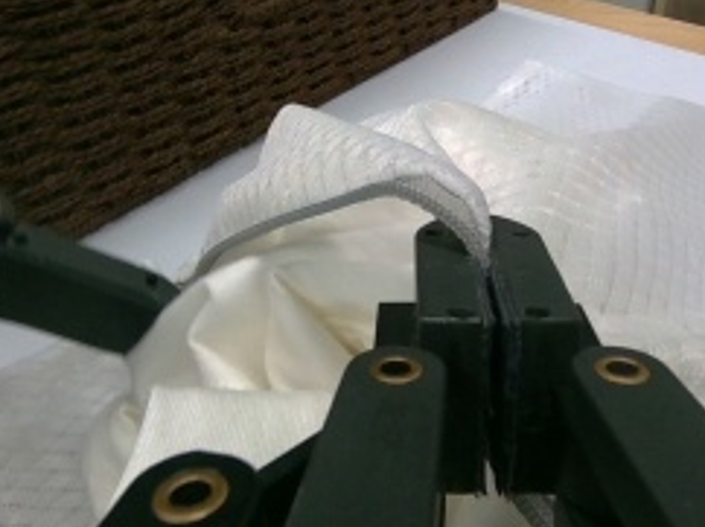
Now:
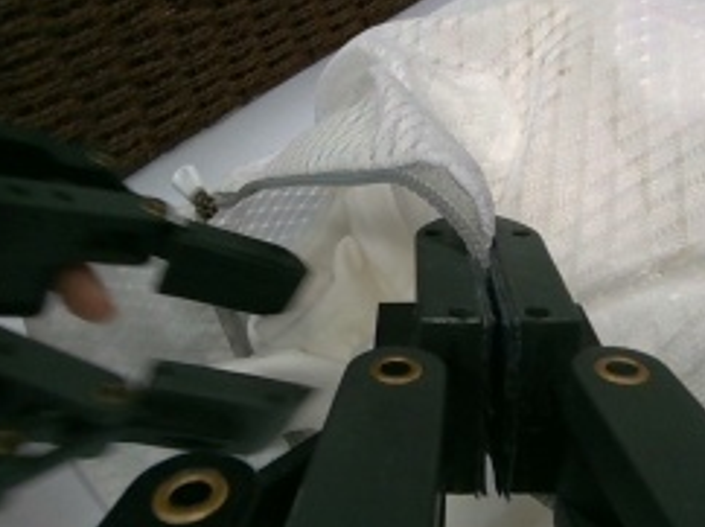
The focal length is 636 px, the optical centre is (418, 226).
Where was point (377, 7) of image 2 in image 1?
[418, 34]
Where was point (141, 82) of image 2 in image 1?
[186, 99]
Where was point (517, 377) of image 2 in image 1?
on the gripper
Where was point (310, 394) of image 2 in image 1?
hidden
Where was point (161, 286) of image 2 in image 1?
moved
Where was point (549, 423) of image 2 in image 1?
on the gripper
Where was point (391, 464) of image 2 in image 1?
on the gripper
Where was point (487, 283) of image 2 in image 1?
on the gripper
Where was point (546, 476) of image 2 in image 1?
on the gripper
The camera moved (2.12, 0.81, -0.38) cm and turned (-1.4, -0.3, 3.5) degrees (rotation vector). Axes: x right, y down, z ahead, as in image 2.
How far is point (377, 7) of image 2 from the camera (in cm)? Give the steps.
In image 1: (418, 34)
Lens distortion: small
Without the rotation = (418, 34) rotated by (1.4, 0.3, -3.5) degrees = (409, 17)
Disparity in x = 409 - 377 = 32 px
Pixels from centre = 409 - 418 = -9 px
Depth = (focal length · move right - pixels from centre · move ahead) / disparity = (636 · 2.12 - (-9) · (-0.38)) / 32 = (1348.32 - 3.42) / 32 = 1344.9 / 32 = 42.0 cm
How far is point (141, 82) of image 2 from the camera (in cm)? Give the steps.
In image 1: (186, 99)
Lens distortion: small
Without the rotation = (186, 99) rotated by (1.4, 0.3, -3.5) degrees = (181, 97)
Disparity in x = 181 - 141 = 40 px
Pixels from centre = 181 - 418 = -237 px
Depth = (focal length · move right - pixels from centre · move ahead) / disparity = (636 · 2.12 - (-237) · (-0.38)) / 40 = (1348.32 - 90.06) / 40 = 1258.26 / 40 = 31.5 cm
